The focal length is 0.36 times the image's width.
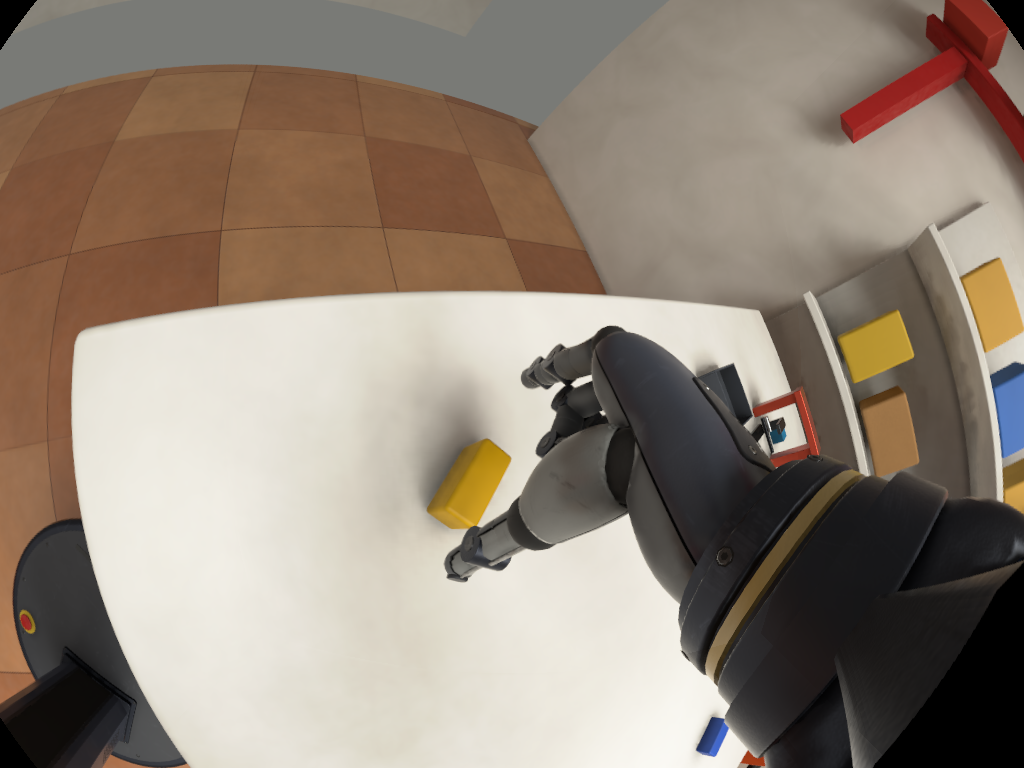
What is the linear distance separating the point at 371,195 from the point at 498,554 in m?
1.49

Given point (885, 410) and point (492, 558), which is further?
point (885, 410)

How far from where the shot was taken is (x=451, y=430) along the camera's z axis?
25.7 cm

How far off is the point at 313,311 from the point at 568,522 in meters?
0.22

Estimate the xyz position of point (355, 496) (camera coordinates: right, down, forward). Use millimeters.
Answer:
(-95, 68, 203)

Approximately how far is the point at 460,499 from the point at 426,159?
1778 millimetres

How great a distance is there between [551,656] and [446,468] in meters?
0.17

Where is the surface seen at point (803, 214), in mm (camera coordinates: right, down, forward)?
(1205, -701, 1072)

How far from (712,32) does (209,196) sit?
7.747 feet

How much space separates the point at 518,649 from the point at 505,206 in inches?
72.63

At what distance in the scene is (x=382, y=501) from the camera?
21.2cm

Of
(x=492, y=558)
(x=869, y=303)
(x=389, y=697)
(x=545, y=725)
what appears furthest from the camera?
(x=869, y=303)

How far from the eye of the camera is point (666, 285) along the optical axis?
5.447 feet

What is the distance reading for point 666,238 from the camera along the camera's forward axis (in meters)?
1.61

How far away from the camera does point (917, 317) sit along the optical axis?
0.74 meters

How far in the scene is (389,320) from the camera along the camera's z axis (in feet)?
0.85

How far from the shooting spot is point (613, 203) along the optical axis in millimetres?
1793

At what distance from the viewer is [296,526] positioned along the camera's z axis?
176mm

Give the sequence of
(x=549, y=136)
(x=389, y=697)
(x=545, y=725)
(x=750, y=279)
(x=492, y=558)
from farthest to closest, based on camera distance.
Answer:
(x=549, y=136), (x=750, y=279), (x=545, y=725), (x=389, y=697), (x=492, y=558)

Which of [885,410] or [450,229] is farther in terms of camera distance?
[450,229]

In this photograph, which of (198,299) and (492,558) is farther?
(198,299)

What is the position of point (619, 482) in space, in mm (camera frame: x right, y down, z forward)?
(29, 26, 93)

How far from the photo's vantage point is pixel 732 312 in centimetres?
78.7
